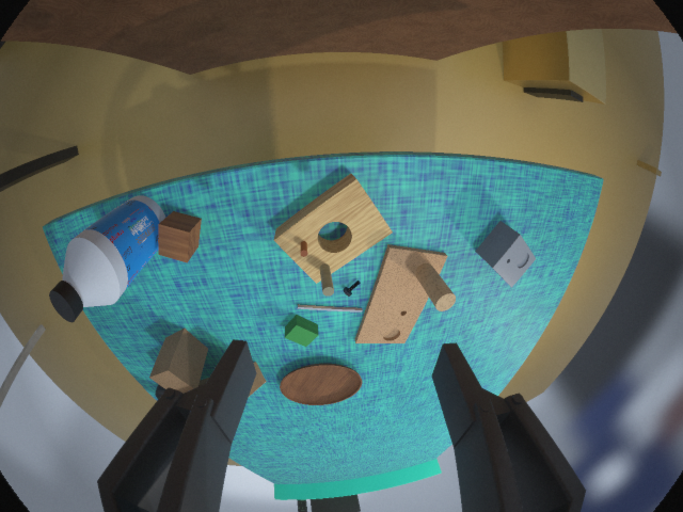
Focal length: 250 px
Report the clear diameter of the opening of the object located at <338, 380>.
0.14 m
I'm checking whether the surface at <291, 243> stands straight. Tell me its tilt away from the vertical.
90°
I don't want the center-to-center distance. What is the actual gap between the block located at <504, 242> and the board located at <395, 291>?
0.05 m
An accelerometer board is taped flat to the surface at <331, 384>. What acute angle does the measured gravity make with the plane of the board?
90°
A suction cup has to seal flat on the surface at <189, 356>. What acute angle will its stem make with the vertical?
90°
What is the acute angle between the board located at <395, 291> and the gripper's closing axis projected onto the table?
78°
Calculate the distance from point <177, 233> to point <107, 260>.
0.08 m
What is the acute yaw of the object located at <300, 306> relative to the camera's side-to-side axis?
11°
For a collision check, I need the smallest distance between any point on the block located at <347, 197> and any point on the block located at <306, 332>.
0.07 m
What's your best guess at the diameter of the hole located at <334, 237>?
0.03 m
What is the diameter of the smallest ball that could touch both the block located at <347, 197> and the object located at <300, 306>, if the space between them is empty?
0.05 m
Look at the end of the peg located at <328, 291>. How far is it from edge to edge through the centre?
0.01 m
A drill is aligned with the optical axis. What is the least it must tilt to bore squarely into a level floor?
31°
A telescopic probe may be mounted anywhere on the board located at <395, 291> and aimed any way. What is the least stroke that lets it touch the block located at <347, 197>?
0.03 m
